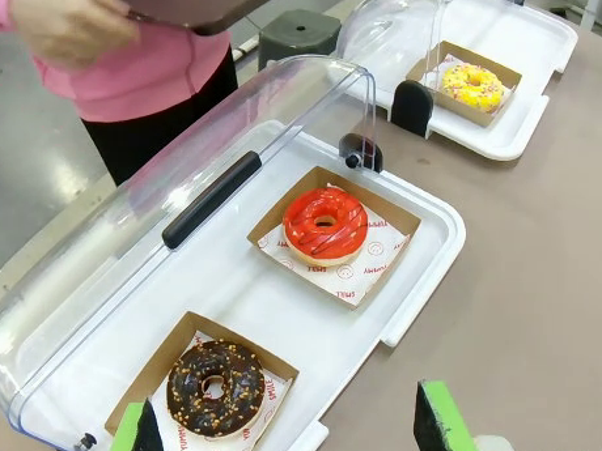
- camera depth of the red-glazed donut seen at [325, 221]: 20.2 inches.
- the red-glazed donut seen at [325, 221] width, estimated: 3.5 inches.
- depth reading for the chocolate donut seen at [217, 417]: 15.7 inches.
